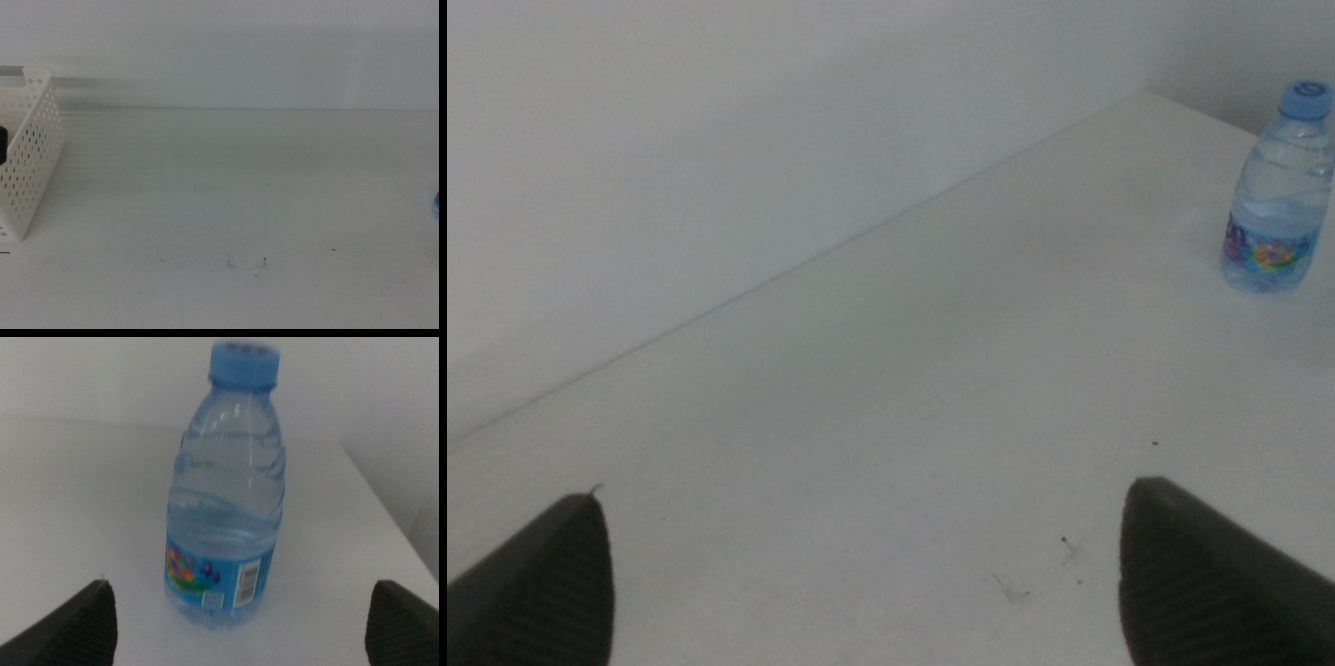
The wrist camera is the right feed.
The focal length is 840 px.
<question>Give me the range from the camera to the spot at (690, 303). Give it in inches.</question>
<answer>The spot at (690, 303) sits about 28.7 inches away.</answer>
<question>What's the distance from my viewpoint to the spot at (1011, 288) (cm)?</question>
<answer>Around 70.8 centimetres.</answer>
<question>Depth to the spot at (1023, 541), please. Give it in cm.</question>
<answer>Looks like 53.5 centimetres.</answer>
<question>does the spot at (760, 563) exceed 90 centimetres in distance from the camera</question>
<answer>No.</answer>
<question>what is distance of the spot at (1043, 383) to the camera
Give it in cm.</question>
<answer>It's 62.6 centimetres away.</answer>
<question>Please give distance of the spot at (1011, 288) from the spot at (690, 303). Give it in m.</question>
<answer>That's roughly 0.278 metres.</answer>
